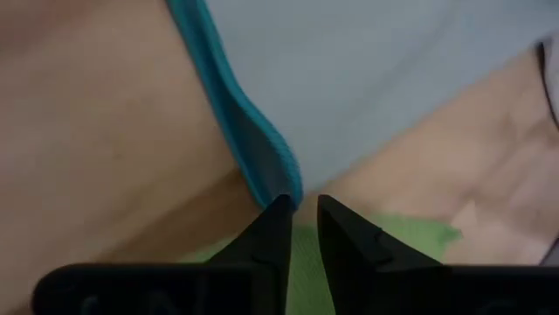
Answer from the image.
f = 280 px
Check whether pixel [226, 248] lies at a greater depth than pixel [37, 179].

No.

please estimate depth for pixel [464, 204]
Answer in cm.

23.7 cm.

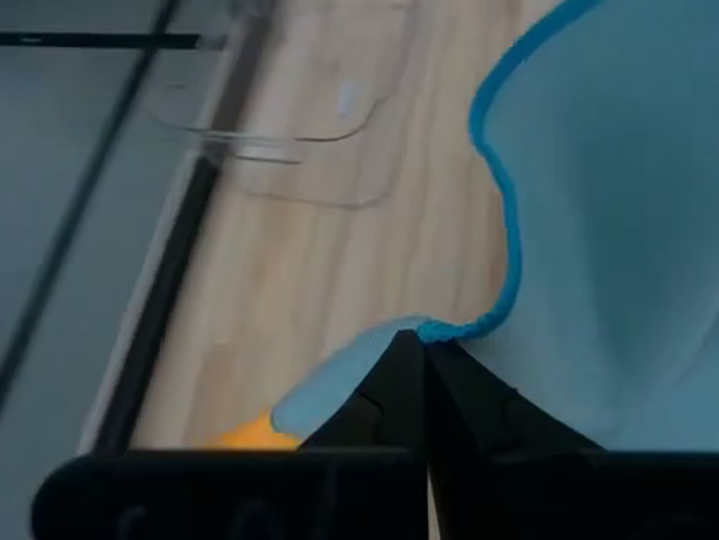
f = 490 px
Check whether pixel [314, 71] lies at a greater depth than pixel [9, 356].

No.

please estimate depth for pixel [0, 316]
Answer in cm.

153.0 cm.

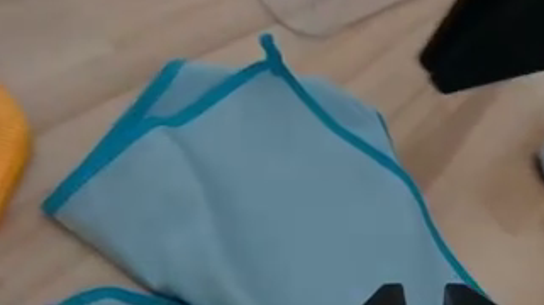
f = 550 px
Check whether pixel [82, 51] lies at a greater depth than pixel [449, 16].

Yes.

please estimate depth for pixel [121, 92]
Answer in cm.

30.2 cm.

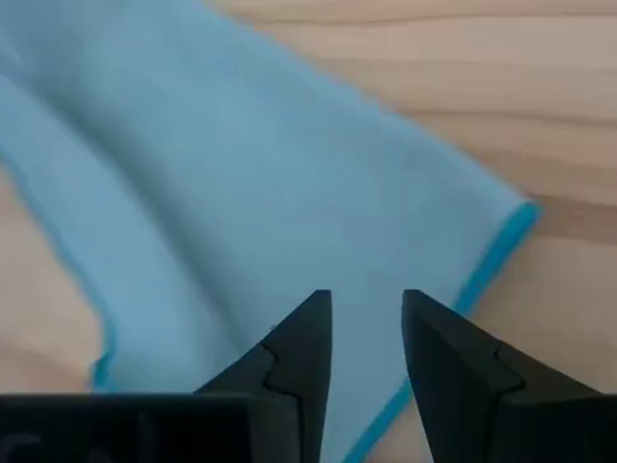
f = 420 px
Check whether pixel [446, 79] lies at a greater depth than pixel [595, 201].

Yes.

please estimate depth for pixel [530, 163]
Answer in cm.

14.9 cm.

